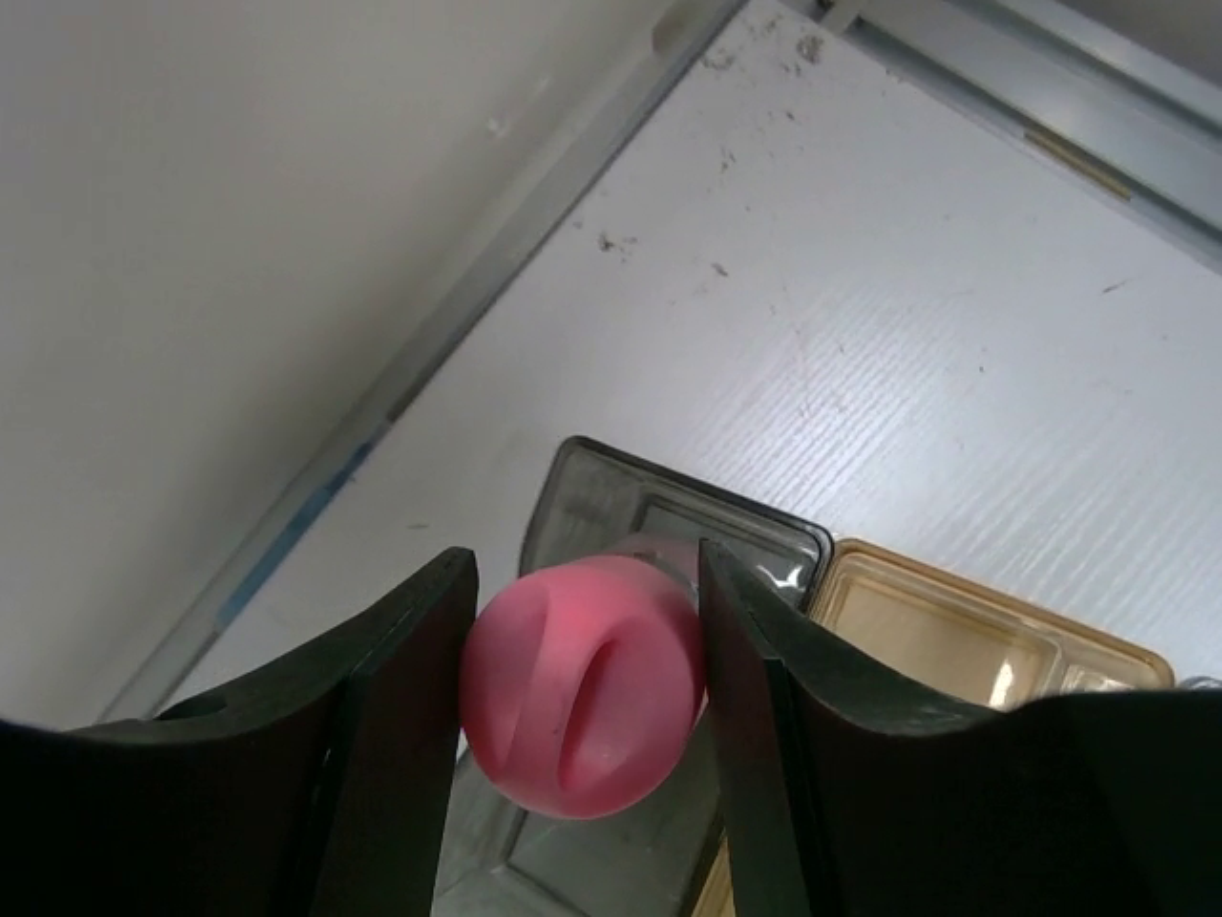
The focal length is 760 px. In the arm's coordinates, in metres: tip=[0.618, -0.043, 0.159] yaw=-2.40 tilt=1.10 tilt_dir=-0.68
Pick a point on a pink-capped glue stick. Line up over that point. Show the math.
Pink-capped glue stick: at (583, 660)
Spot straight below the gripper: (588, 561)
Offset right in the image ≈ 0.009 m
Offset up in the image ≈ -0.017 m
Image right, in the arm's axes = (cos(yaw), sin(yaw)) = (cos(-2.40), sin(-2.40)) = (-0.737, -0.675)
Image up, in the arm's axes = (-sin(yaw), cos(yaw)) = (0.675, -0.737)
Move = offset right · image right + offset up · image up = 0.009 · (-0.737, -0.675) + (-0.017) · (0.675, -0.737) = (-0.018, 0.006) m
Goal = tip + move = (0.618, -0.043) + (-0.018, 0.006) = (0.600, -0.037) m
Length of the move = √((-0.018)² + 0.006²) = 0.019 m
Lined up already (within 0.02 m)? 0.019 < 0.02, so yes
